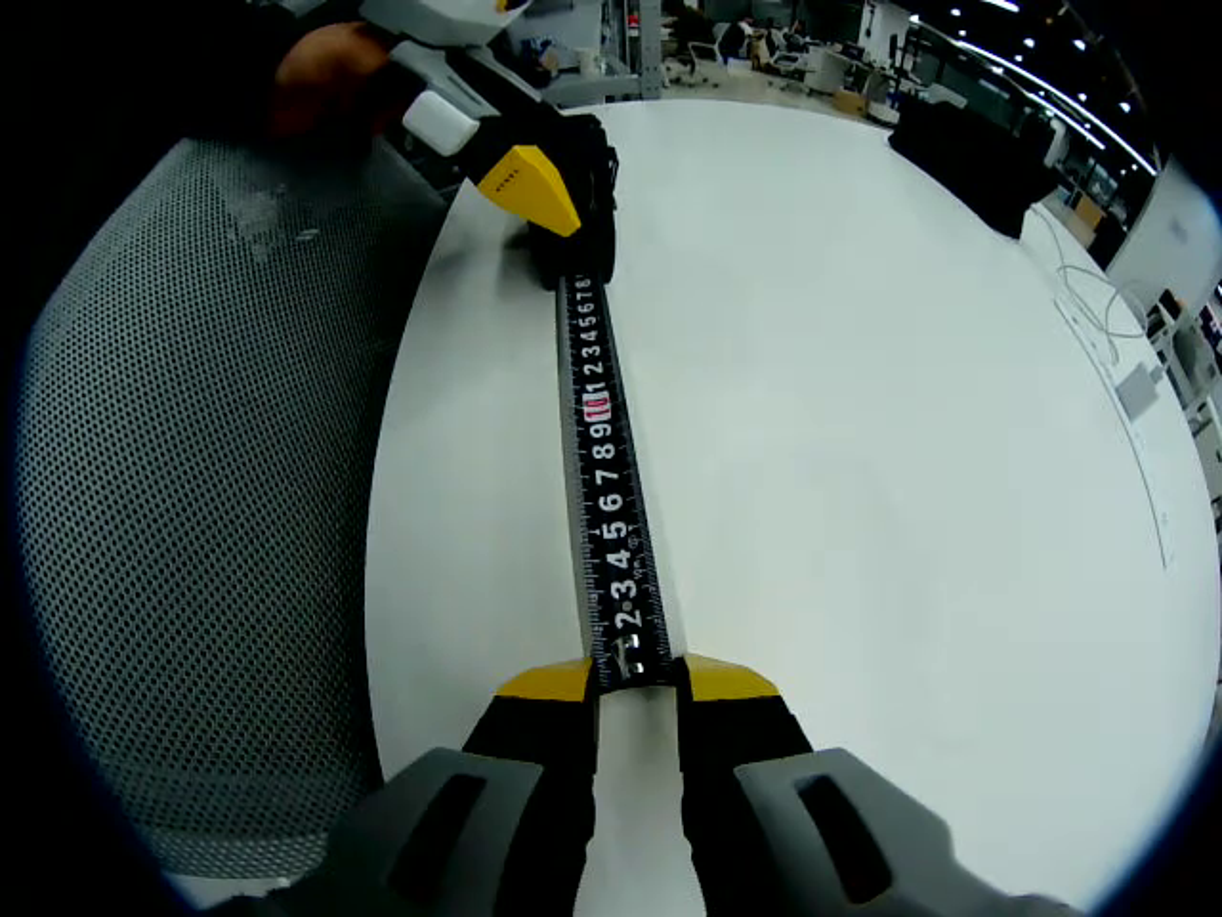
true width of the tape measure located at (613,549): 2.6 cm
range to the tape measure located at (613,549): 13.0 cm
